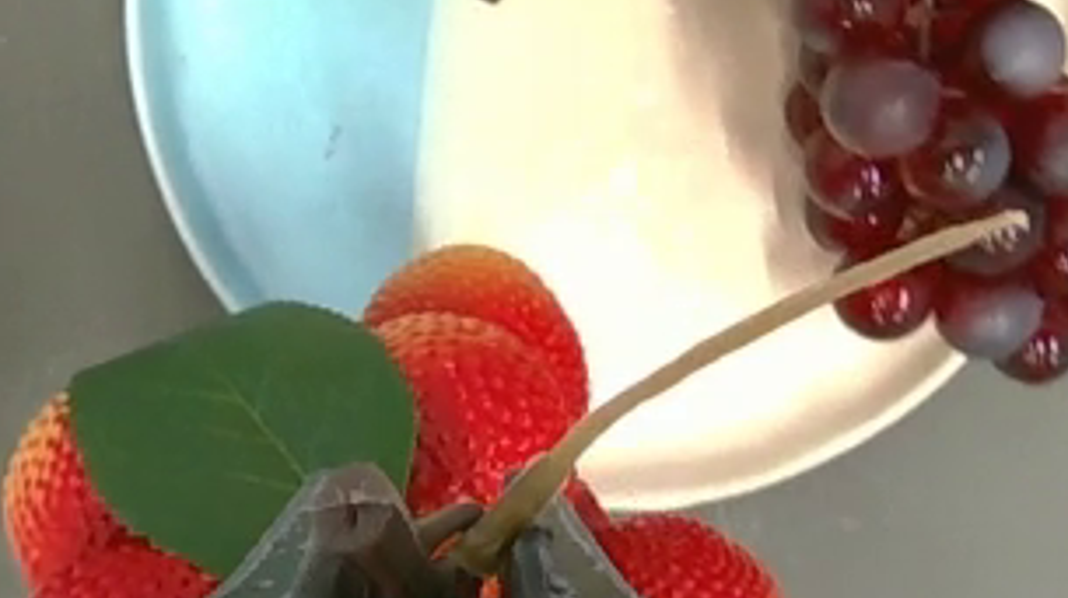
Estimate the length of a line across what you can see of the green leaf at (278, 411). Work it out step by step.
Actual span ≈ 3.8 cm
Edge pixels: (105, 498), (387, 357)
Apparent span = √((387 − 105)² + (498 − 357)²) = 315 px
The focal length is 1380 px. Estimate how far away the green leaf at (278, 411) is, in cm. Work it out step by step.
Depth = focal length × actual span ÷ apparent span = 1380 × 3.8 ÷ 315 = 16.6 cm
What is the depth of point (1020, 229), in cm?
25.9
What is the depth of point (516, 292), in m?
0.20
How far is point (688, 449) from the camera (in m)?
0.30
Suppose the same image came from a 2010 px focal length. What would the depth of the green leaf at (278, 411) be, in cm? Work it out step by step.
Depth = focal length × actual span ÷ apparent span = 2010 × 3.8 ÷ 315 = 24.2 cm
